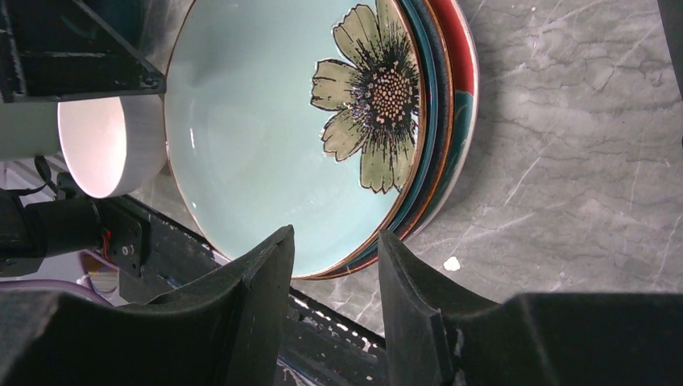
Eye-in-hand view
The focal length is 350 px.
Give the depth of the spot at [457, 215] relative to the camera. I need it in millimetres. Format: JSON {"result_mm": 212}
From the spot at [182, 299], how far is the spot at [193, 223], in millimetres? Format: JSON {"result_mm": 297}
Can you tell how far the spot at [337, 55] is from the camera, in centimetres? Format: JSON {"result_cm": 19.8}
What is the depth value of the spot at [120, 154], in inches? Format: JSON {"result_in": 10.9}
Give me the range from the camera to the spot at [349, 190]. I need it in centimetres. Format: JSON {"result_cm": 20.5}
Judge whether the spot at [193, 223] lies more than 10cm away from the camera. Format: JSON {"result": true}
